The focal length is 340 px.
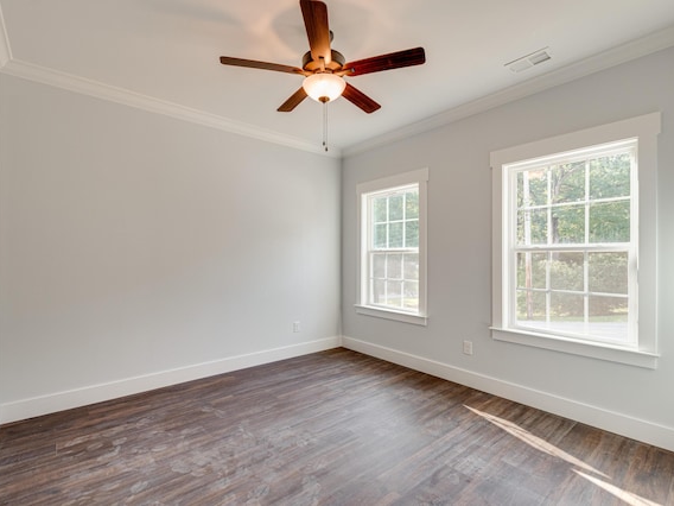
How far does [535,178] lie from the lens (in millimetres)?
2987

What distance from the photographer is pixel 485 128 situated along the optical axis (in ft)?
10.6

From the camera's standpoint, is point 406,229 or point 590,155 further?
point 406,229

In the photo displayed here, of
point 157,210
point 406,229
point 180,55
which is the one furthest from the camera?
point 406,229

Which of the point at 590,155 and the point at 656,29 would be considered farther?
the point at 590,155

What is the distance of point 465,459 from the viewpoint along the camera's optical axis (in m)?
2.16

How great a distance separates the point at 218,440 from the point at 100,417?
1.08 meters

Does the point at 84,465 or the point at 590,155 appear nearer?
the point at 84,465

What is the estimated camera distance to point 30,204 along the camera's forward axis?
2672 millimetres

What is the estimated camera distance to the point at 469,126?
3345 mm

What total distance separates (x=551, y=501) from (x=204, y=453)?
203 centimetres

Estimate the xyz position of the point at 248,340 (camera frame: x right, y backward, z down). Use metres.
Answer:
(-1.01, -3.89, 0.99)

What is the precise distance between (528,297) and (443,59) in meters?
2.10

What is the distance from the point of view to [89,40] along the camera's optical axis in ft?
7.71

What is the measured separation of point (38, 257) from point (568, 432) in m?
4.23

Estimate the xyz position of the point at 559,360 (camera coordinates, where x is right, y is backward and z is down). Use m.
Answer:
(1.78, -2.73, 0.86)

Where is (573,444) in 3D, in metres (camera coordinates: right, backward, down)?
(1.60, -2.32, 1.30)

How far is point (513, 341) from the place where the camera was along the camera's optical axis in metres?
3.00

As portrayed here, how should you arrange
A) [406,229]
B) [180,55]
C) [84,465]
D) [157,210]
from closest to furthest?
[84,465] → [180,55] → [157,210] → [406,229]

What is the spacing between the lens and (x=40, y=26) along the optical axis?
7.23ft

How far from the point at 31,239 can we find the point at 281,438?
2.47 m

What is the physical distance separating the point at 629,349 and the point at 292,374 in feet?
9.44

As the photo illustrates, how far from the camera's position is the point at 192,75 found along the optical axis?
2775 mm
